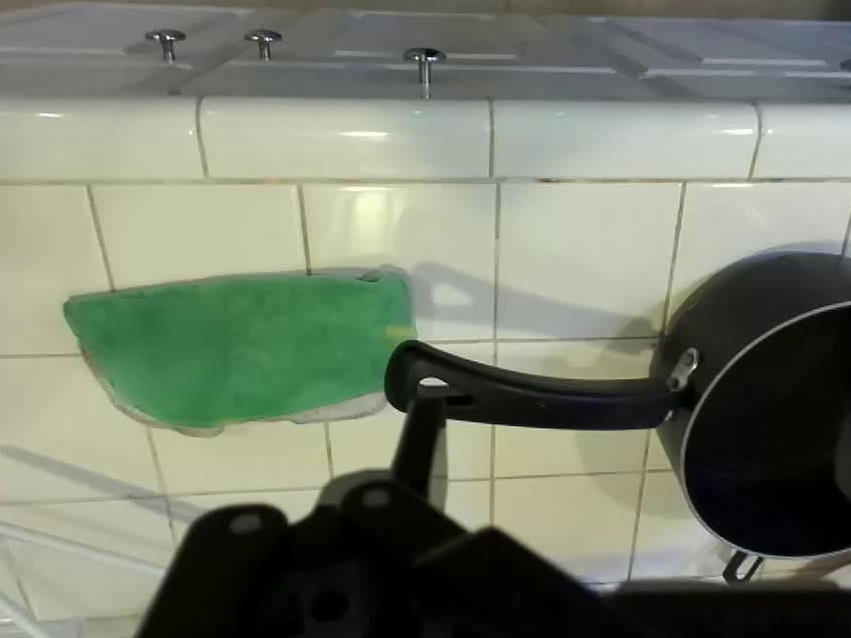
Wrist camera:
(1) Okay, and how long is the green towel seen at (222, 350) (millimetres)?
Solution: 197
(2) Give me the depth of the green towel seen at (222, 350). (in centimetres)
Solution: 44.3
